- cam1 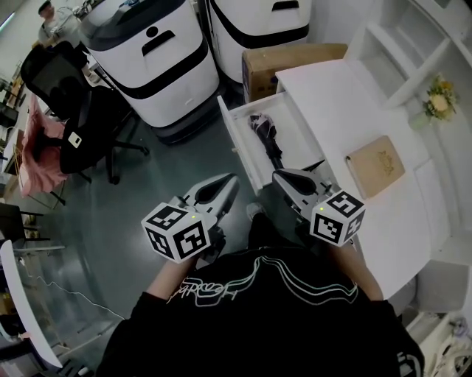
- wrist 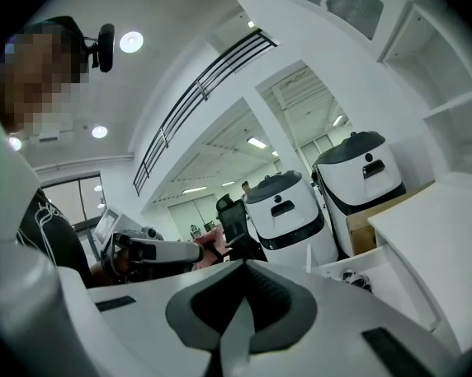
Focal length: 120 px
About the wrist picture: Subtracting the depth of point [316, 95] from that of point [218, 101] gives -0.57m.
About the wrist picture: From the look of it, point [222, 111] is 1.89m from the camera.
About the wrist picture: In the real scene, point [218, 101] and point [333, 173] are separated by 2.06m, point to point.
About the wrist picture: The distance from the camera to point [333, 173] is 0.71m.
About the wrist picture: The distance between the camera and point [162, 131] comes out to 3.01m.
